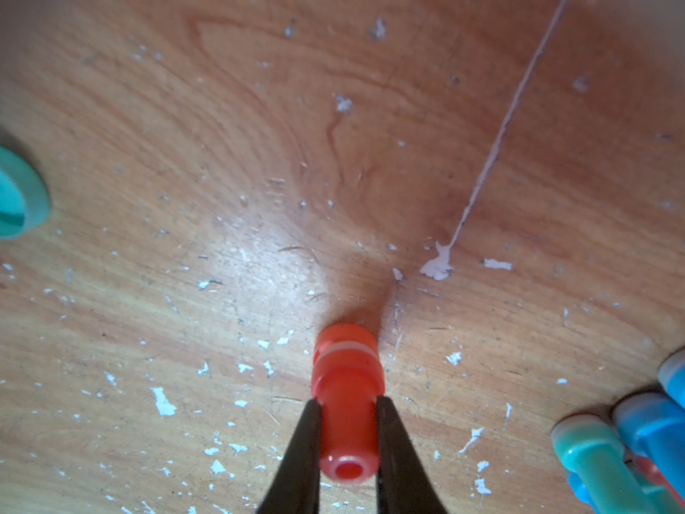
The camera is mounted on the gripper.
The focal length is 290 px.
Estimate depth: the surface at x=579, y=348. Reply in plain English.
The camera is 11.5 centimetres from the surface at x=579, y=348.
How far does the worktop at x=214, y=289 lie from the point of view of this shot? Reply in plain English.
Close to 10.9 centimetres.
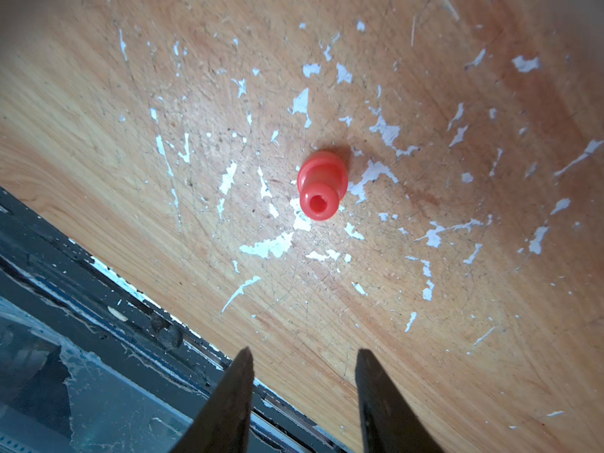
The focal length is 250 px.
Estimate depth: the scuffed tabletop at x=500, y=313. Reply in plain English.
The camera is 16.8 centimetres from the scuffed tabletop at x=500, y=313.
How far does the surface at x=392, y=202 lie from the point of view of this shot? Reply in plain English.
Close to 14.4 centimetres.
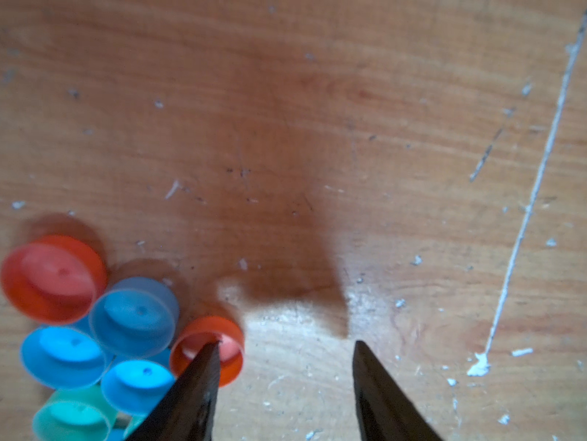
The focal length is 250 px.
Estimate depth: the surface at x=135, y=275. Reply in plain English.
The camera is 8.3 centimetres from the surface at x=135, y=275.
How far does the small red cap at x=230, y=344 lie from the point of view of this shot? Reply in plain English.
Close to 9.4 centimetres.
